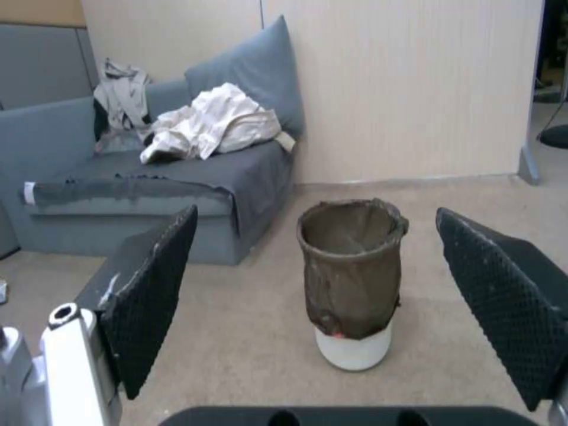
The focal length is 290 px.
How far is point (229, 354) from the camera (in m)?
0.772
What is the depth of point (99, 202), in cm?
125.1
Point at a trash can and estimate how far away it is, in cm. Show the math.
Pixel: (352, 281)
Edge pixels: (305, 284), (399, 284)
Size in the image = 399 - 305 = 94 px
Real size ≈ 20.7 cm
Distance = focal length · real size / size in the image = 290 · 20.7 / 94 = 63.9 cm
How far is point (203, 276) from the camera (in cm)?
110.0
